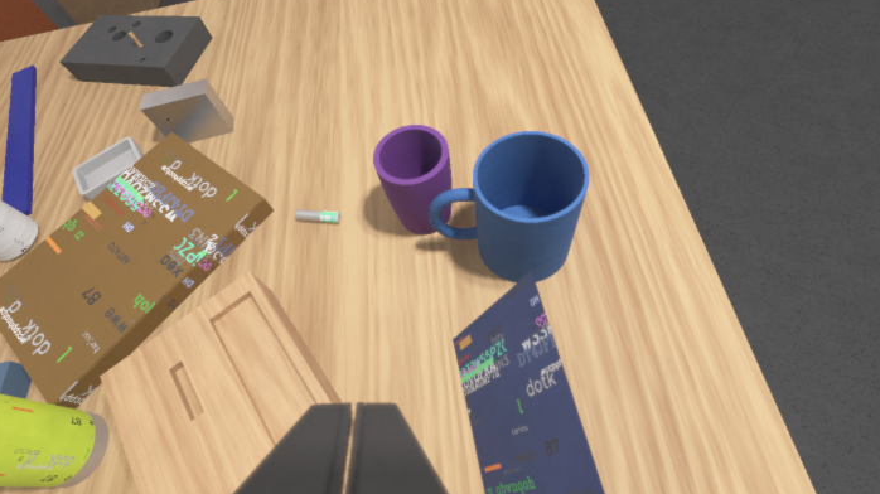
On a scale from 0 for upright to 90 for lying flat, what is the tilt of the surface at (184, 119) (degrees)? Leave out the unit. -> 0
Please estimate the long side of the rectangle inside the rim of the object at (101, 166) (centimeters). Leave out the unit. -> 6.5
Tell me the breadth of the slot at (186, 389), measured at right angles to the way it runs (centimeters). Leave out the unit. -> 1.1
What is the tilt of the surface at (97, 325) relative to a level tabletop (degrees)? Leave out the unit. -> 0
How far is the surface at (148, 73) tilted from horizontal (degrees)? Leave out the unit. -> 90
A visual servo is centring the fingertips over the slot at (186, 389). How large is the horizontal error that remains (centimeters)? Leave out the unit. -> 19.7
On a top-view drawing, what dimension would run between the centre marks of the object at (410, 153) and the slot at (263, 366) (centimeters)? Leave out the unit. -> 19.0
